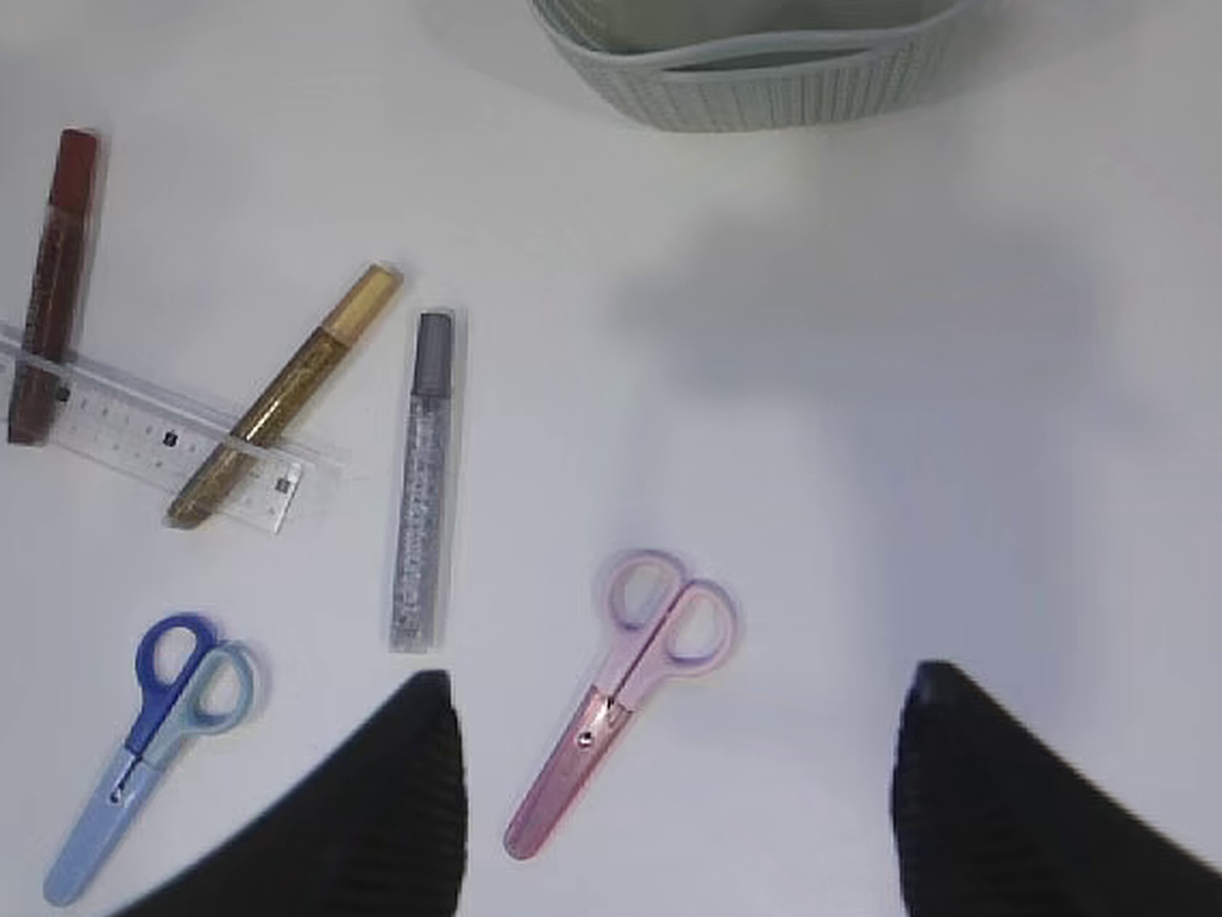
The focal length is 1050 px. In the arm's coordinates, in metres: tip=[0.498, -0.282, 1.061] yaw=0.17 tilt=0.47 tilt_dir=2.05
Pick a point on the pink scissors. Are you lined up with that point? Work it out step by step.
Pink scissors: at (643, 656)
Going straight down, the gripper lands at: (772, 553)
Offset right in the picture ≈ -0.048 m
Offset up in the picture ≈ -0.037 m
Picture right, in the arm's axes = (cos(yaw), sin(yaw)) = (cos(0.17), sin(0.17)) = (0.986, 0.169)
Picture up, in the arm's axes = (-sin(yaw), cos(yaw)) = (-0.169, 0.986)
Move = offset right × picture right + offset up × picture up = -0.048 × (0.986, 0.169) + (-0.037) × (-0.169, 0.986) = (-0.041, -0.045) m
Target = tip + move = (0.498, -0.282) + (-0.041, -0.045) = (0.457, -0.327) m
Distance to move = √((-0.041)² + (-0.045)²) = 0.061 m
Lined up (within 0.02 m)? 0.061 ≥ 0.02, so no
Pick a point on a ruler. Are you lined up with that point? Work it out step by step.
Ruler: at (117, 419)
Going straight down, the gripper lands at: (772, 553)
Offset right in the picture ≈ -0.259 m
Offset up in the picture ≈ 0.054 m
Picture right, in the arm's axes = (cos(yaw), sin(yaw)) = (cos(0.17), sin(0.17)) = (0.986, 0.169)
Picture up, in the arm's axes = (-sin(yaw), cos(yaw)) = (-0.169, 0.986)
Move = offset right × picture right + offset up × picture up = -0.259 × (0.986, 0.169) + 0.054 × (-0.169, 0.986) = (-0.265, 0.009) m
Target = tip + move = (0.498, -0.282) + (-0.265, 0.009) = (0.233, -0.273) m
Distance to move = √((-0.265)² + 0.009²) = 0.265 m
Lined up (within 0.02 m)? 0.265 ≥ 0.02, so no
